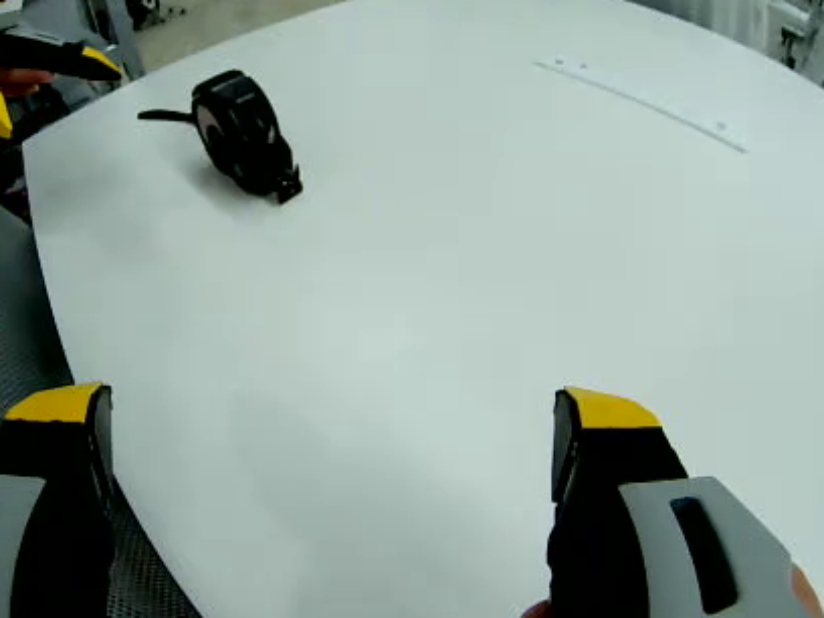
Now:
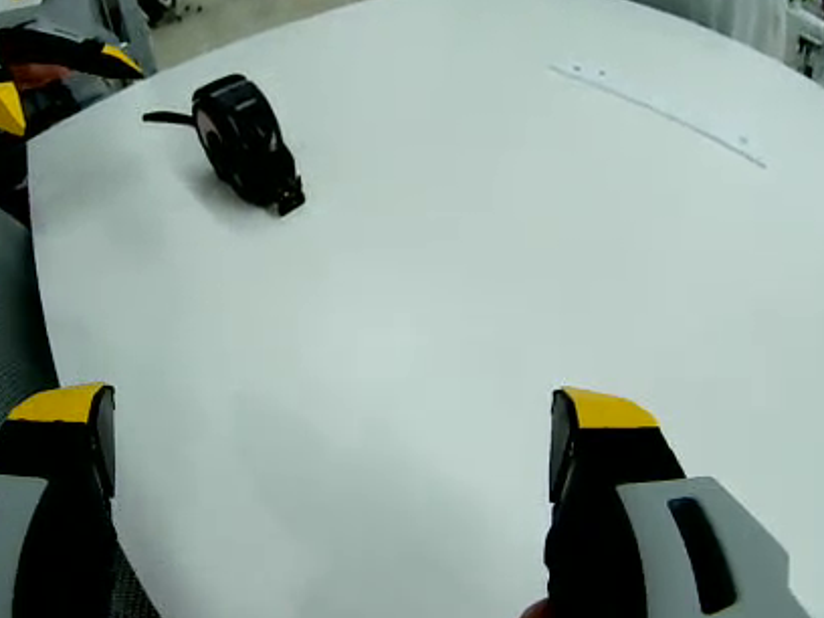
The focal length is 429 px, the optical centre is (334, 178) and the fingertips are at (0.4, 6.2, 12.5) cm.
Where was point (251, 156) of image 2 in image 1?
[250, 148]
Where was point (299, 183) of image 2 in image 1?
[297, 173]
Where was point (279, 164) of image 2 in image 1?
[277, 155]
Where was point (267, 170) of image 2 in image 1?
[266, 162]
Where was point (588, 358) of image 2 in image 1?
[583, 354]
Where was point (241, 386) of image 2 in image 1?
[240, 385]
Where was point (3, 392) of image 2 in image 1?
[9, 387]
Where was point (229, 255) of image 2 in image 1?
[227, 250]
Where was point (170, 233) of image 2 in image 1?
[168, 228]
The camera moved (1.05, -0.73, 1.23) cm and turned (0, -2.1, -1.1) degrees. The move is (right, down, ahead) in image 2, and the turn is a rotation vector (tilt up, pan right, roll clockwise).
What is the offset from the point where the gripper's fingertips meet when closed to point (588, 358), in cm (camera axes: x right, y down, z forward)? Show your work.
In image 1: (583, 354)
Lens distortion: too large to triangulate
Estimated depth ≈ 17.7 cm
Right of the camera ≈ 13.0 cm
Down from the camera ≈ 9.2 cm
Offset = (right, down, depth) − fingertips = (13.0, 9.2, 17.7) − (0.4, 6.2, 12.5) = (12.6, 3.0, 5.2) cm
Between the fingers? no
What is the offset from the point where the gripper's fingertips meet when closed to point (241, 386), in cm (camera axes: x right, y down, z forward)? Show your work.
In image 1: (240, 385)
Lens distortion: too large to triangulate
Estimated depth ≈ 19.5 cm
Right of the camera ≈ -4.7 cm
Down from the camera ≈ 10.5 cm
Offset = (right, down, depth) − fingertips = (-4.7, 10.5, 19.5) − (0.4, 6.2, 12.5) = (-5.1, 4.3, 7.0) cm
Between the fingers? no
